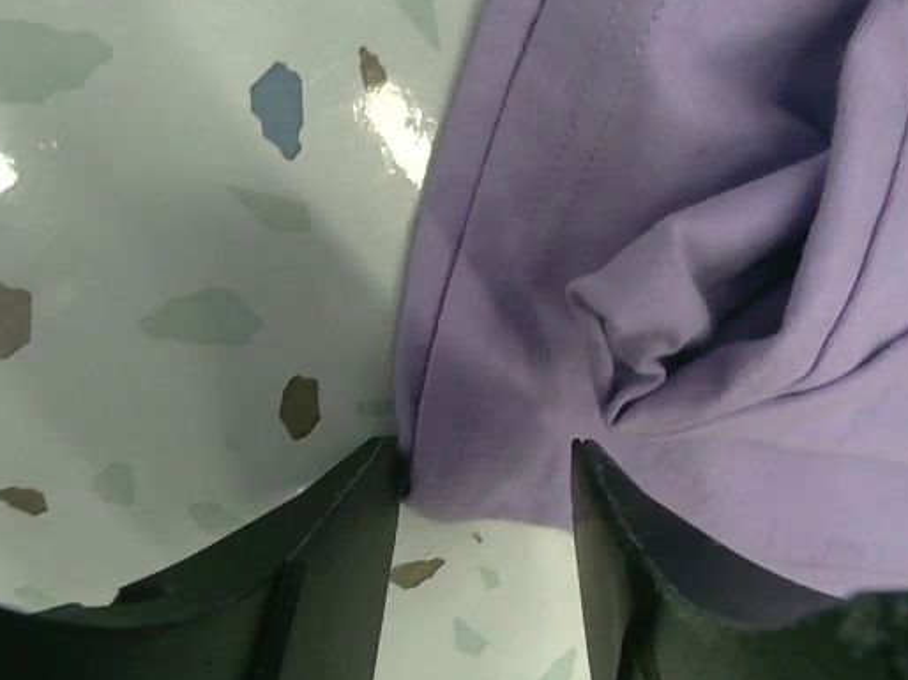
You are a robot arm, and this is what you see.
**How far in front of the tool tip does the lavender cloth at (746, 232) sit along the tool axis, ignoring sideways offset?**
11 millimeters

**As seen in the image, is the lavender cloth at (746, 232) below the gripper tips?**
no

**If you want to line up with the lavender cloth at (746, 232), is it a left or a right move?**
right

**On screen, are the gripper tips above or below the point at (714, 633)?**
above

